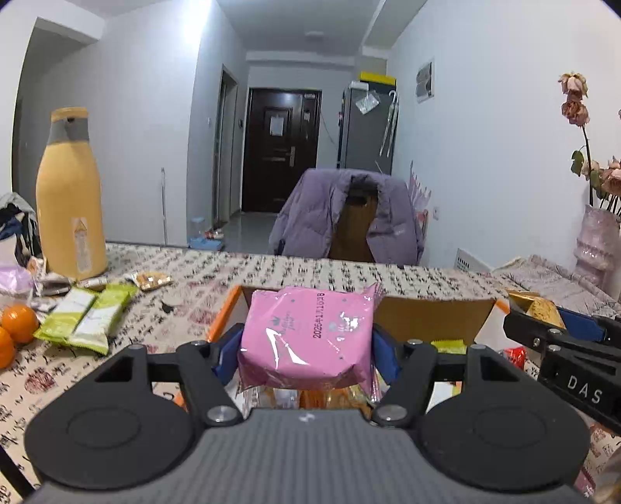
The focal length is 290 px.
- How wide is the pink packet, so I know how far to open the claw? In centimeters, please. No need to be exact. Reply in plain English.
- 6 centimetres or so.
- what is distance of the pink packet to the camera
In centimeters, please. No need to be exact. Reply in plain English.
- Maybe 13 centimetres.
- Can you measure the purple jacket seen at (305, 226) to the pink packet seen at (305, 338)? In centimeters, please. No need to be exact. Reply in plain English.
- 100 centimetres
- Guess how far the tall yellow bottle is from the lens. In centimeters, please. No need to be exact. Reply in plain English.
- Somewhere near 34 centimetres.
